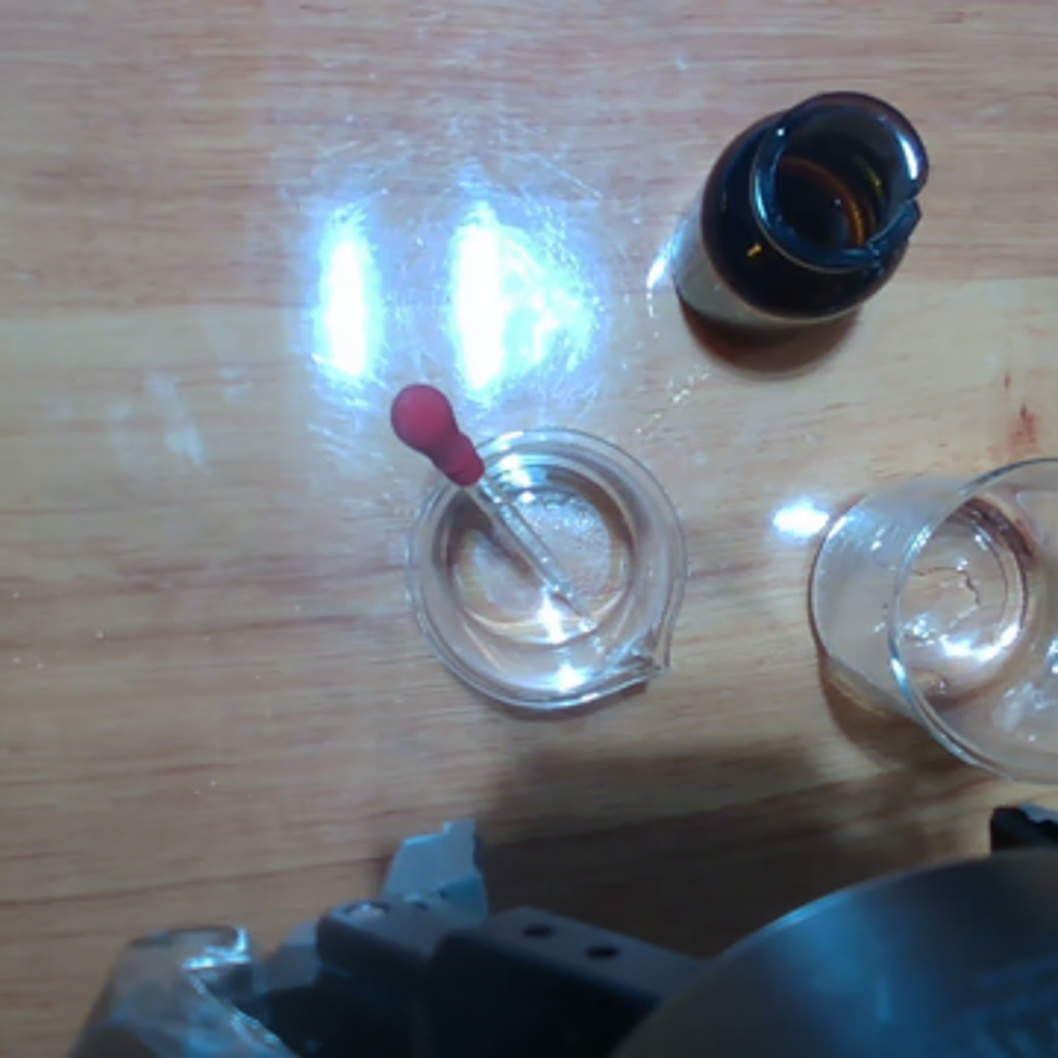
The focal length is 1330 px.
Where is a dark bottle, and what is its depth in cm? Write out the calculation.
Location: (800, 224)
Edge pixels: (716, 168), (895, 263)
Size in pixels = √((895 - 716)² + (263 - 168)²) = 203 px
True size ≈ 5.2 cm
Depth = focal length × true size / size in pixels = 1330 × 5.2 / 203 = 34.1 cm
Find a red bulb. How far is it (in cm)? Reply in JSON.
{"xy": [427, 430], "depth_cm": 30.3}
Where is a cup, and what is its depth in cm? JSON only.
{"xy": [1015, 586], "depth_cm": 42.1}
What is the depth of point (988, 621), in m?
0.421
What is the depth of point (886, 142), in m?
0.322
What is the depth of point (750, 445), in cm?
42.3
